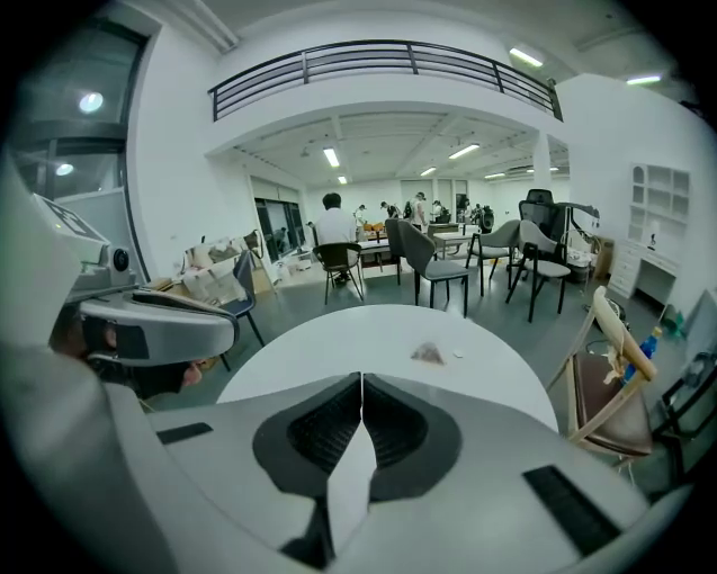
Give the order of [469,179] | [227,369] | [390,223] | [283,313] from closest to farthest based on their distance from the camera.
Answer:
[227,369], [390,223], [283,313], [469,179]

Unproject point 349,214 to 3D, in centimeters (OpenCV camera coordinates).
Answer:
(-9.9, -78.7, 175.9)

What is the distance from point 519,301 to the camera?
1.367m

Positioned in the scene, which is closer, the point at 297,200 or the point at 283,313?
the point at 283,313

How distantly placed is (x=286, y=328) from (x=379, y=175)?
18.992ft

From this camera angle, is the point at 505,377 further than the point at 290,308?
No

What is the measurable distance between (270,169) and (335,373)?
5.224 metres

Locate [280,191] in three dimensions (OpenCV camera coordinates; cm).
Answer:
(-247.1, -301.4, 474.5)

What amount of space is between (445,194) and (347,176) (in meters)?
3.453

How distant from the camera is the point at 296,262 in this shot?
15.499ft

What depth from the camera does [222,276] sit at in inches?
75.96

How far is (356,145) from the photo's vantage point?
3.325 m

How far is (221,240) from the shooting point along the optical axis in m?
1.674

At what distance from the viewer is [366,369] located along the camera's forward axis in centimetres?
26.7

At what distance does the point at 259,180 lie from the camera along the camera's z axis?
3.611 meters

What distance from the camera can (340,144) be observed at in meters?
3.036

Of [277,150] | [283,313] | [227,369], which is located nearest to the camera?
[227,369]

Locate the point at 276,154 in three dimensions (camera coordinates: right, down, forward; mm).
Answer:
(-1895, -3026, 3119)

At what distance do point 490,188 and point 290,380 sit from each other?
7.443 m

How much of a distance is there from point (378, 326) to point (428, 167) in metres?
6.505

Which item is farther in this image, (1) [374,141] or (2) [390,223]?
(1) [374,141]

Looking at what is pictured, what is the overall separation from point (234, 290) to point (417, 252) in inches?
96.15

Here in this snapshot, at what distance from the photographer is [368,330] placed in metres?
0.359
